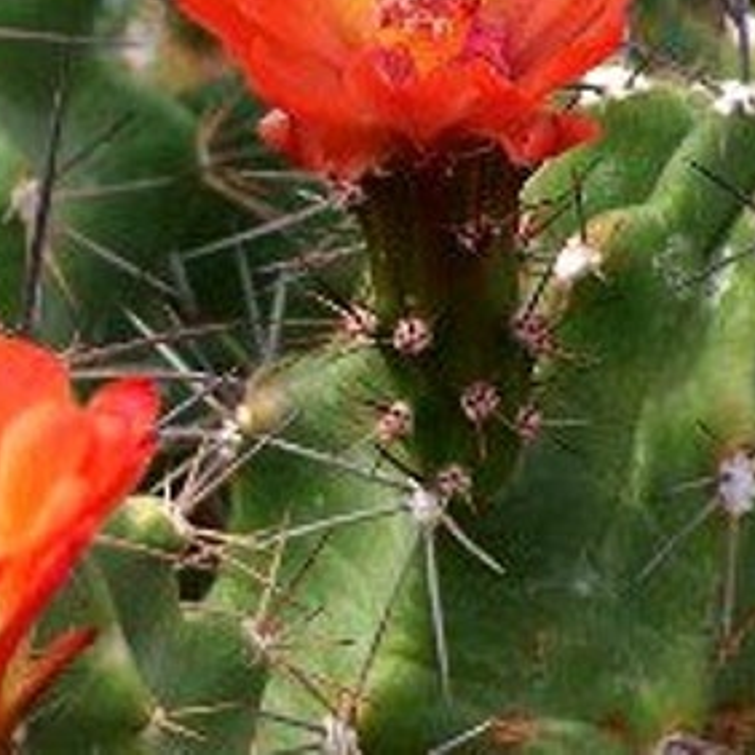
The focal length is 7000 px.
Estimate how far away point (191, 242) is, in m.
0.77
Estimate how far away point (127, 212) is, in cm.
75.1
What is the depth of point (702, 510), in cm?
64.6
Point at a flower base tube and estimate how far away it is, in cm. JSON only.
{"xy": [453, 314], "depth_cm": 62.1}
